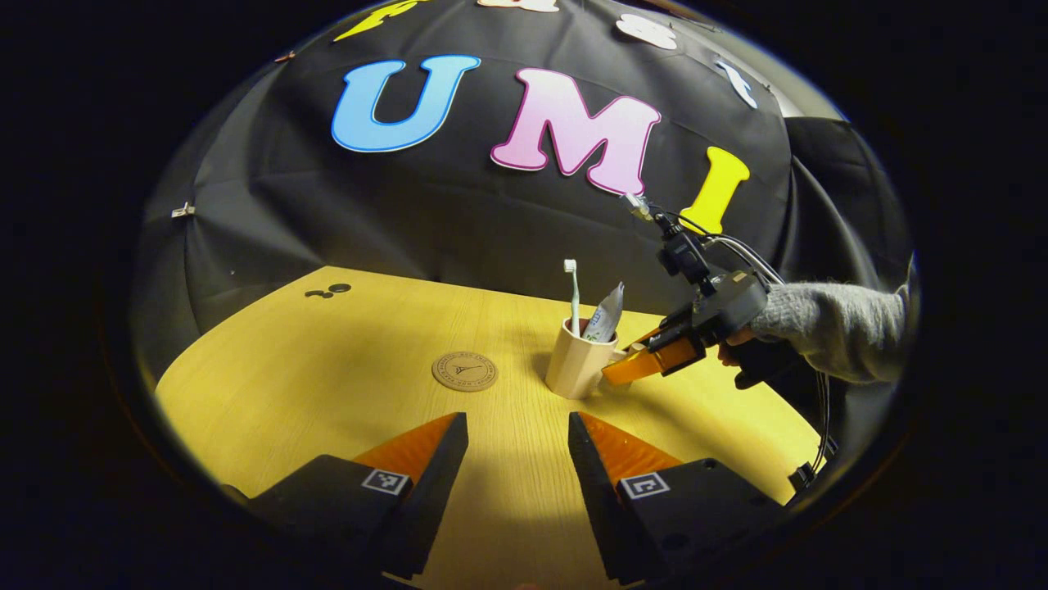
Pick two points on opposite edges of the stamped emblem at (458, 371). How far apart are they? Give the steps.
Actual size ≈ 9.2 cm
Endpoints: (431, 371), (497, 371)
Size in the image = 497 − 431 = 66 px
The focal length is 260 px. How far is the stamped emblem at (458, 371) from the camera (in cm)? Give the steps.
Distance from the camera = focal length × actual size / size in the image = 260 × 9.2 / 66 = 36.2 cm
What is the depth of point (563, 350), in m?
0.319
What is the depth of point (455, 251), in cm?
59.8
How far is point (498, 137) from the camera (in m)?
0.434
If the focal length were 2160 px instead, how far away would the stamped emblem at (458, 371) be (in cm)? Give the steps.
Distance from the camera = focal length × actual size / size in the image = 2160 × 9.2 / 66 = 301.1 cm
